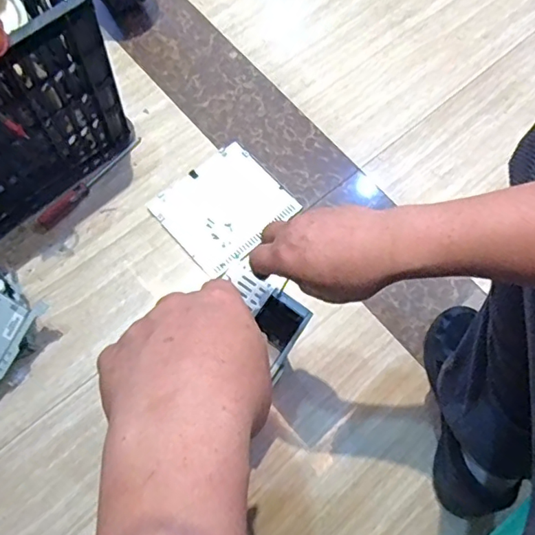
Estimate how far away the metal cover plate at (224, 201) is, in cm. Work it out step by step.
Edges: (178, 244), (266, 171)
Physical span across the line of sight ≈ 17.3 cm
Span in pixels = √((266 - 178)² + (244 - 171)²) = 114 px
Focal length ≈ 520 px
Depth = focal length · physical span / span in pixels = 520 · 17.3 / 114 = 78.9 cm
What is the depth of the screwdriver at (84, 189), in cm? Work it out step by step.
Edges: (35, 229), (141, 140)
Physical span across the line of sight ≈ 20.8 cm
Span in pixels = √((141 - 35)² + (229 - 140)²) = 138 px
Depth = focal length · physical span / span in pixels = 520 · 20.8 / 138 = 78.4 cm
